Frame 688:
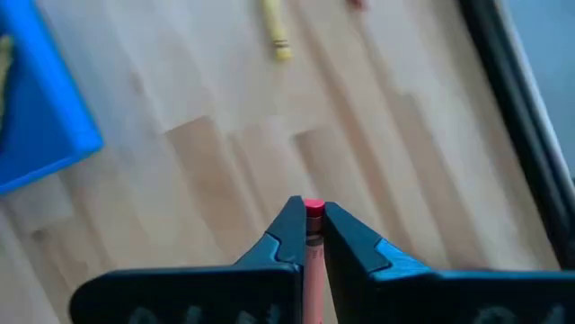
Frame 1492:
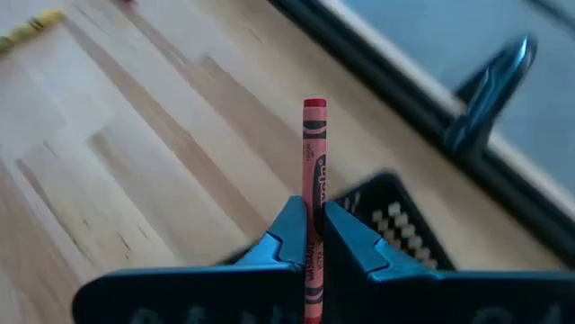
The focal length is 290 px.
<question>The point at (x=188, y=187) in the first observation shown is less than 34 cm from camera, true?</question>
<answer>Yes.</answer>
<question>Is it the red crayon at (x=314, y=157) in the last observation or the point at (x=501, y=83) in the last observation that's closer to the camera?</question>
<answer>Checking the red crayon at (x=314, y=157) in the last observation against the point at (x=501, y=83) in the last observation, the one with less depth is the red crayon at (x=314, y=157) in the last observation.</answer>
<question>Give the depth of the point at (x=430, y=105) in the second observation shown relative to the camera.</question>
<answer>The distance from the camera to the point at (x=430, y=105) in the second observation shown comes out to 21.1 cm.</answer>
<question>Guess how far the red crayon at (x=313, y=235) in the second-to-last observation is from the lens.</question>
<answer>The red crayon at (x=313, y=235) in the second-to-last observation lies at roughly 10.0 cm from the camera.</answer>
